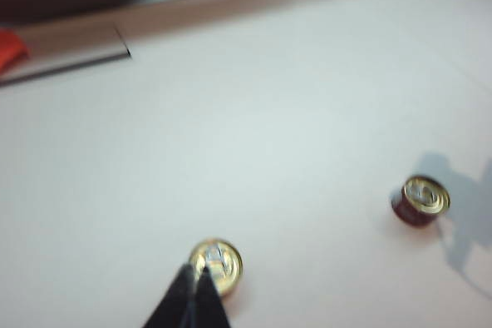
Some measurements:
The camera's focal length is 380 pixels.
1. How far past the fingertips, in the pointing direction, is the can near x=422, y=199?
11.3in.
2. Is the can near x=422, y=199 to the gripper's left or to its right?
Right.
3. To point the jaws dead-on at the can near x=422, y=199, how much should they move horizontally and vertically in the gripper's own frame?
Right by 9.0in and down by 8.2in.
